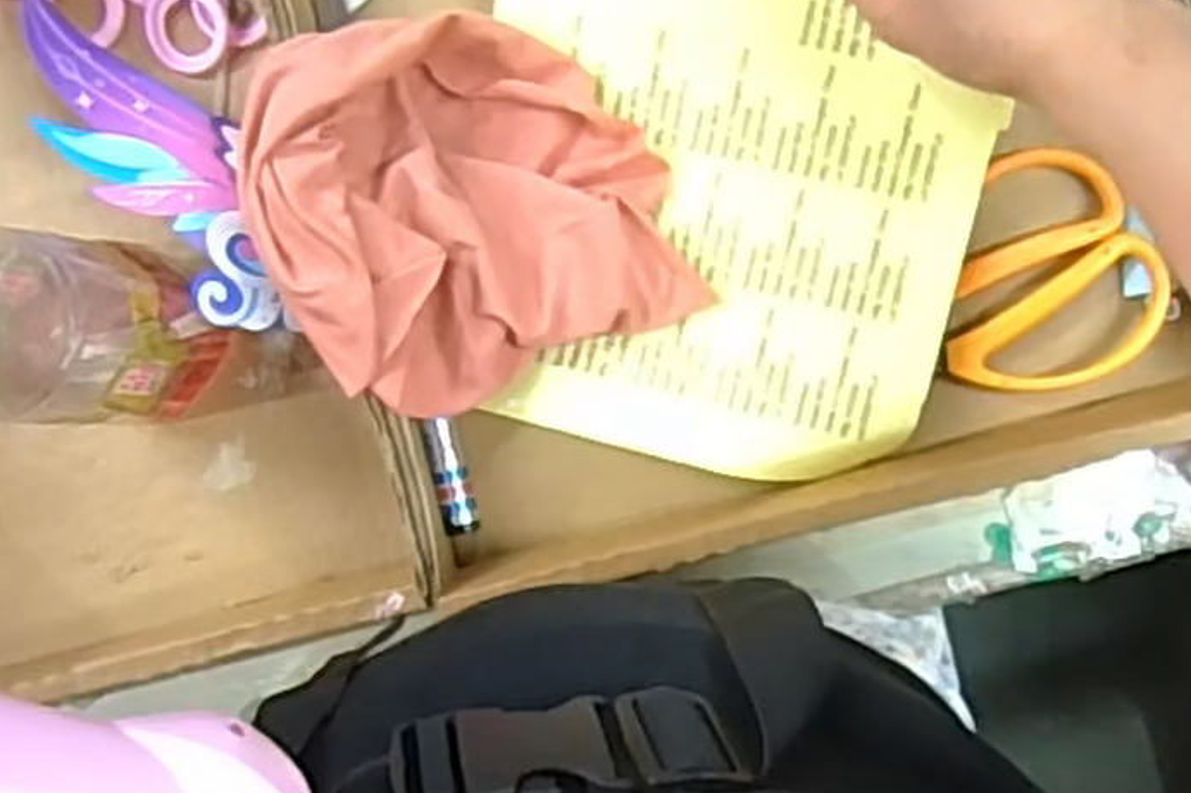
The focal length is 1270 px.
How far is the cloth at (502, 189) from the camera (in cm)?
51.2
